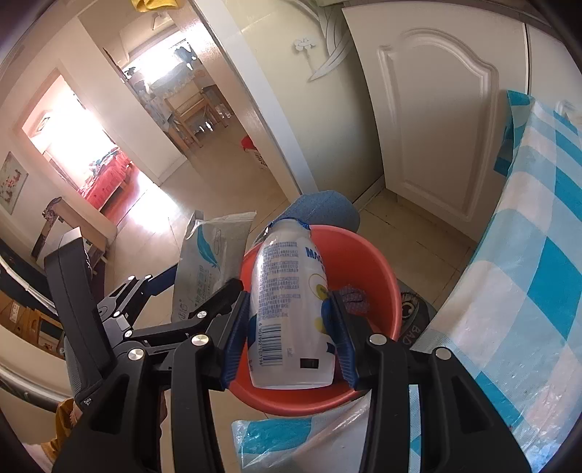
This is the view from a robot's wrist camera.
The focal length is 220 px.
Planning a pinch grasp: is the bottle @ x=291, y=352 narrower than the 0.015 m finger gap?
no
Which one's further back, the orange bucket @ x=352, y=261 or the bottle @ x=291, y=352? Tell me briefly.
Probably the orange bucket.
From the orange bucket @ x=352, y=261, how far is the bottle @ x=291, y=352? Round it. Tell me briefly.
Roughly 0.21 m in a straight line.
